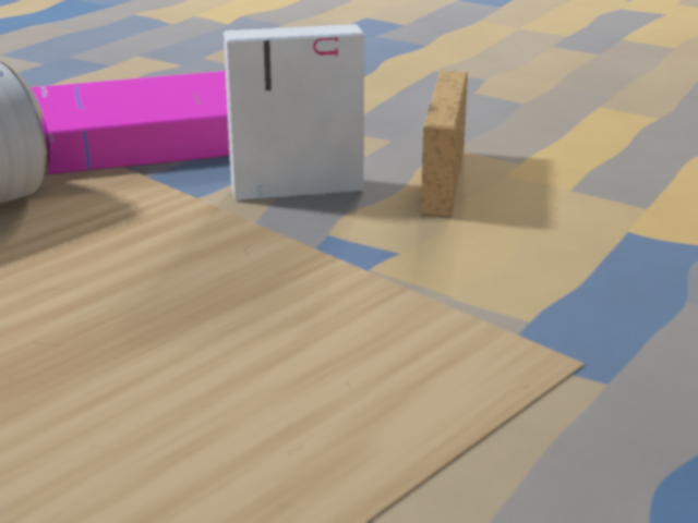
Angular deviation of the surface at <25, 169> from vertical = 16 degrees
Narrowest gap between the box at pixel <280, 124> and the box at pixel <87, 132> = 3 cm
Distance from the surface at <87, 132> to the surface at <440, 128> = 15 cm
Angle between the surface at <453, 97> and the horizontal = 0 degrees
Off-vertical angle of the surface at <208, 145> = 0 degrees
